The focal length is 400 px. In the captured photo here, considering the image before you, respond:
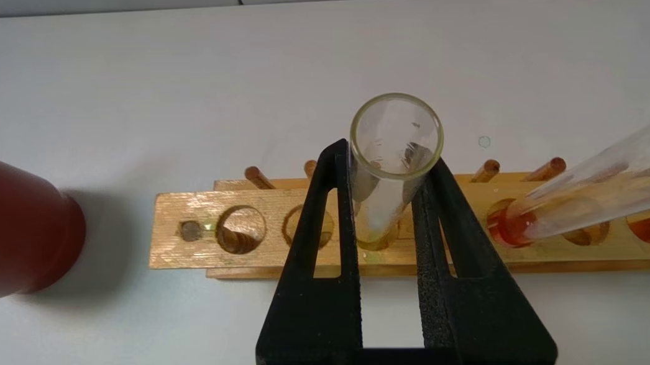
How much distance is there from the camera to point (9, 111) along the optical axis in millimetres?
328

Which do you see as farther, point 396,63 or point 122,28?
point 122,28

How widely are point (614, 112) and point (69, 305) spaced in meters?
0.396

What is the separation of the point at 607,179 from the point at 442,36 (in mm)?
237

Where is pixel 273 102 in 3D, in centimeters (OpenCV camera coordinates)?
(-3.8, -6.1, 30.3)

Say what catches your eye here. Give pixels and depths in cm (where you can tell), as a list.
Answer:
- wooden rack (200, 246): 18.3 cm
- yellow-pigment test tube (394, 159)

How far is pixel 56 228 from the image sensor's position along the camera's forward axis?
0.254 metres

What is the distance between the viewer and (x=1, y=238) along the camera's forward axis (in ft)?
0.709

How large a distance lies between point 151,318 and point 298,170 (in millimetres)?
134

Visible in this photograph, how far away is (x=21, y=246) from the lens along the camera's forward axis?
0.230 metres

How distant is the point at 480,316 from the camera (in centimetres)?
7.2

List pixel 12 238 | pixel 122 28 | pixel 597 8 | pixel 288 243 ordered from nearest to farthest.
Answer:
pixel 288 243
pixel 12 238
pixel 597 8
pixel 122 28

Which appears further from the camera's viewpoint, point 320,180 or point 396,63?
point 396,63

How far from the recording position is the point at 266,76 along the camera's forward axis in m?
0.311

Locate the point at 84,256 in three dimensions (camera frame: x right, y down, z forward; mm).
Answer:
(-164, 50, 283)

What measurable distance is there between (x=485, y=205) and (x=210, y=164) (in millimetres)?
195

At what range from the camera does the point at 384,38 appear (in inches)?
12.20

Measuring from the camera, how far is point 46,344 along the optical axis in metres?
0.267
